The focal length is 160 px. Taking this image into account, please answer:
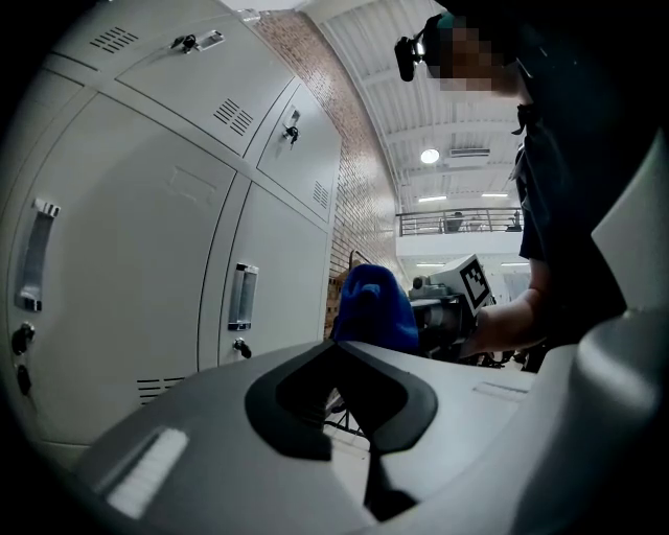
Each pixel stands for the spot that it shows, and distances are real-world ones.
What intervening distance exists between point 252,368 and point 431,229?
199.91 inches

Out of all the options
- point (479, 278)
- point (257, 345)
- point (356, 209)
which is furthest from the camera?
point (356, 209)

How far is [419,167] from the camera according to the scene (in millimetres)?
3820

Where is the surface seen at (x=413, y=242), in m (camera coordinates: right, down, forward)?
(2.172, -0.632, 4.087)

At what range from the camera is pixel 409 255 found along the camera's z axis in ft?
13.459

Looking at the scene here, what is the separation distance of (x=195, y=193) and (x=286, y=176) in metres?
0.202

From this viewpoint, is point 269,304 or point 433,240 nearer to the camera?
point 269,304

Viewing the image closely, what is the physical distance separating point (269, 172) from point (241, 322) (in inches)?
11.11

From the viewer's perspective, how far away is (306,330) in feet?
1.207

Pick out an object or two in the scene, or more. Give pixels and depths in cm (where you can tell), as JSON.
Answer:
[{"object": "doors", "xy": [125, 261]}, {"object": "blue cloth", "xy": [375, 306], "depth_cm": 13.3}]

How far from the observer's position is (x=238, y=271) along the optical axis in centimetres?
22.7

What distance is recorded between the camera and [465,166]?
3.313 meters

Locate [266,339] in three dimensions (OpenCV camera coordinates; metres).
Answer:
(-0.128, 0.137, 0.265)

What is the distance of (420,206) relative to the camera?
14.931 ft

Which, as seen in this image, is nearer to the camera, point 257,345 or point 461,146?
point 257,345

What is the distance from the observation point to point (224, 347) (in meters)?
0.195

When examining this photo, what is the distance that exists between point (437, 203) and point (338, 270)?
4.722 m

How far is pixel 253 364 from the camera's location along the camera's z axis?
0.235 feet
